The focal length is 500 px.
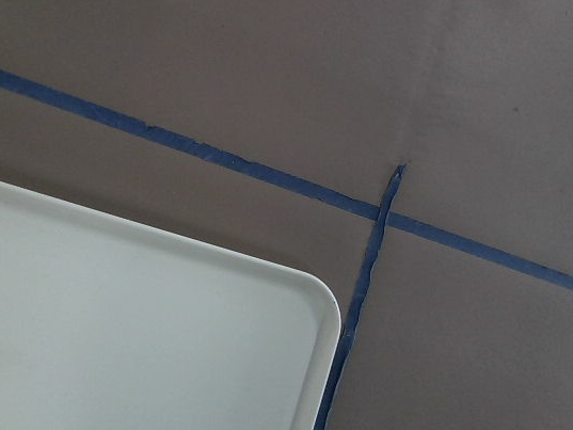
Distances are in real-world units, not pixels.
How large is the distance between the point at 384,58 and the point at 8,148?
0.814 ft

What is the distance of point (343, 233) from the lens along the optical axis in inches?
13.24

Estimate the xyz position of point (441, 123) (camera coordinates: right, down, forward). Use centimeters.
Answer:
(11.2, -6.6, 35.5)

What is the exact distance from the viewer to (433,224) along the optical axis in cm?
35.2

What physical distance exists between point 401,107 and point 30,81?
0.24 meters

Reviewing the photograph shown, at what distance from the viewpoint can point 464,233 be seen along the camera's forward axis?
0.36 meters

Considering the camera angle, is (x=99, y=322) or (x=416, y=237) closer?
(x=99, y=322)

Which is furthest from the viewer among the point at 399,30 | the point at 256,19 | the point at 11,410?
the point at 399,30

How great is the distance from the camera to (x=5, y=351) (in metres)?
0.29

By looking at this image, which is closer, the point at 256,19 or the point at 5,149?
the point at 5,149

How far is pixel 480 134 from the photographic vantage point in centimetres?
36.3

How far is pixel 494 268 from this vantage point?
0.36 m

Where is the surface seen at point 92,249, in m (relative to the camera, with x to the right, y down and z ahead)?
(-0.115, 0.020, 0.297)

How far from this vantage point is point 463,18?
0.36m

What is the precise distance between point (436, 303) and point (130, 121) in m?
0.24

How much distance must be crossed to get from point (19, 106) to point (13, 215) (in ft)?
0.21

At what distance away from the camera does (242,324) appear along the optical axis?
0.32m

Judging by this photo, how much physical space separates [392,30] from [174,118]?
165mm

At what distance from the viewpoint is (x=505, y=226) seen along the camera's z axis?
1.201ft

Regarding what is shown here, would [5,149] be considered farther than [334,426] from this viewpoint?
No

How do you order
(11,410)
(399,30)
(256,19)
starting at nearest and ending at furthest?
(11,410)
(256,19)
(399,30)

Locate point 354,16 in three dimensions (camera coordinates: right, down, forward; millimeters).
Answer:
(47, -138, 341)

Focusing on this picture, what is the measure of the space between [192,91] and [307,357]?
0.19m
